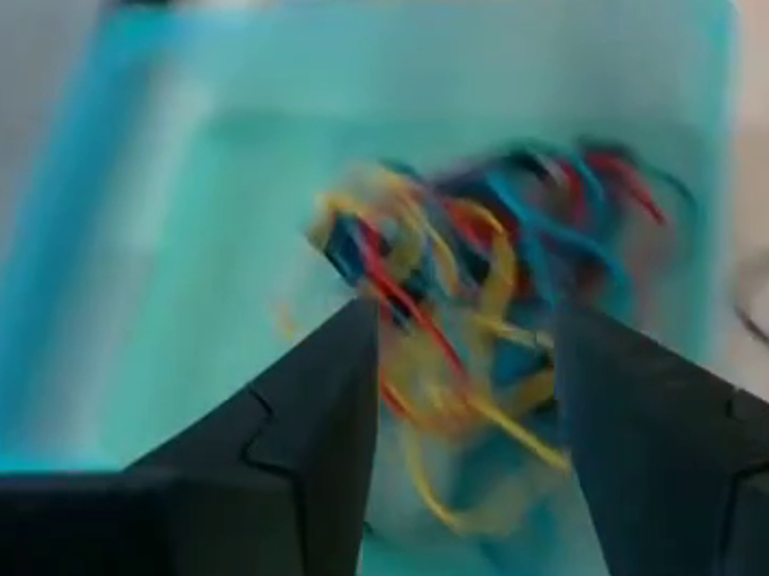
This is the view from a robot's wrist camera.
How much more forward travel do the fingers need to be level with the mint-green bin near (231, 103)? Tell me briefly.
The mint-green bin near (231, 103): 23.9 centimeters.
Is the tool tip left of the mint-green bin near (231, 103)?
no
